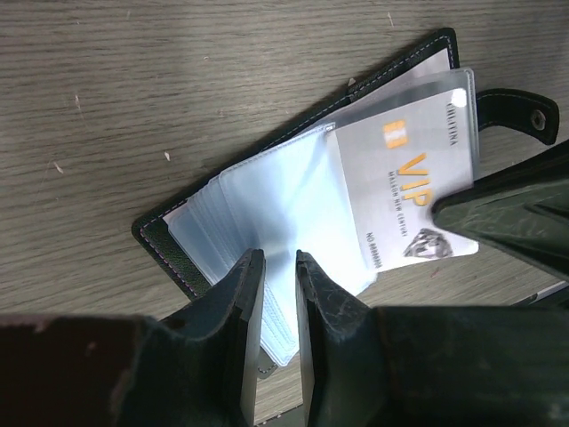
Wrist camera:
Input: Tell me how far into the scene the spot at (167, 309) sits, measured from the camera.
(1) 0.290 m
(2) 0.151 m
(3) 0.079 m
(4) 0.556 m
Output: (2)
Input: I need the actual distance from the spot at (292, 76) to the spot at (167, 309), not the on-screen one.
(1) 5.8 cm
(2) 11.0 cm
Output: (2)
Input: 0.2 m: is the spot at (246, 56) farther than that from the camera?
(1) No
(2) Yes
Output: (1)
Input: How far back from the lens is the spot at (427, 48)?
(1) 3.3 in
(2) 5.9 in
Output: (2)
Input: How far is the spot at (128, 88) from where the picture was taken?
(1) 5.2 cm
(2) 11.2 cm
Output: (2)
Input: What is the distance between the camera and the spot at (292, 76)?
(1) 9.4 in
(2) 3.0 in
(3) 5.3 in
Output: (3)
